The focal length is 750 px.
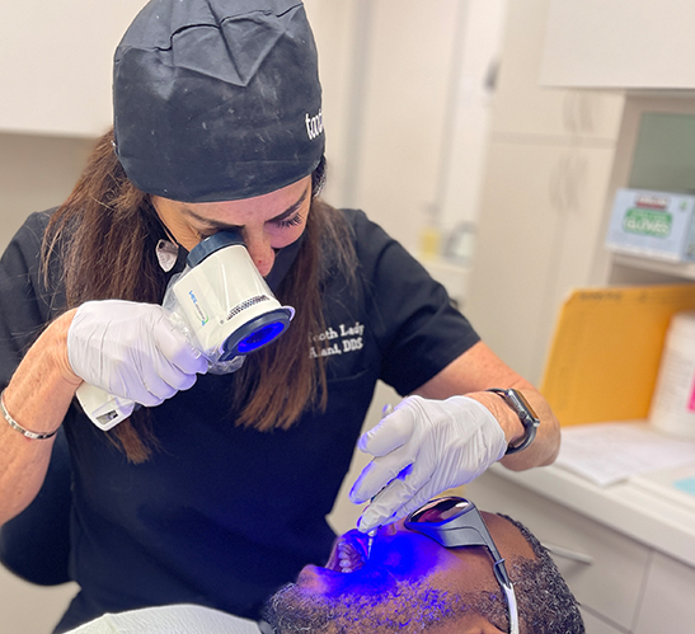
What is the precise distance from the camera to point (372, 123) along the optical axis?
1.13 meters

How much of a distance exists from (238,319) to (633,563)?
1036mm

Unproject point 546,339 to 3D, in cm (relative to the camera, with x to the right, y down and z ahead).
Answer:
(61, 7, 232)

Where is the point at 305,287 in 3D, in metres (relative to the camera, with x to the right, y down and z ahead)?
(-0.06, -0.04, 1.08)

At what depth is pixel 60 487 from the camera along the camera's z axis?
1.15 metres

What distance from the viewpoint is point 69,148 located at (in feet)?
6.73

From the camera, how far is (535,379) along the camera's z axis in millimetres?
2307

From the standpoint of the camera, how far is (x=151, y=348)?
32.6 inches

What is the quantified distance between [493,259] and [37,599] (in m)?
1.71

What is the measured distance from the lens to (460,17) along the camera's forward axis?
128 centimetres

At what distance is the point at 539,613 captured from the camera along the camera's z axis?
3.10 feet

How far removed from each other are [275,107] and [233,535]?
646 mm

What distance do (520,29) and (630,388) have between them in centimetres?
118

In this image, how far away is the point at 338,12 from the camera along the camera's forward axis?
100 cm

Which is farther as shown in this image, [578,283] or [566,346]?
[578,283]

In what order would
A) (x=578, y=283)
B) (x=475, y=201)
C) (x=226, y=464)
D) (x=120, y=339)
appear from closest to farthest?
1. (x=120, y=339)
2. (x=226, y=464)
3. (x=578, y=283)
4. (x=475, y=201)

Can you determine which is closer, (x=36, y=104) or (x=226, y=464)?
(x=226, y=464)

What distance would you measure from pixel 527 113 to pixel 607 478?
1.30 metres

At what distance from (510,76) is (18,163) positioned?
59.3 inches

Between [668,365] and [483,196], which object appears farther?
[483,196]

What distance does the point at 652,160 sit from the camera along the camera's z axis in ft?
5.74

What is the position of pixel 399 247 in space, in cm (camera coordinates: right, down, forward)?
(8, -11, 123)

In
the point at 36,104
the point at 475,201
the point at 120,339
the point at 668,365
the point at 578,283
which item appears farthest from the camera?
the point at 475,201
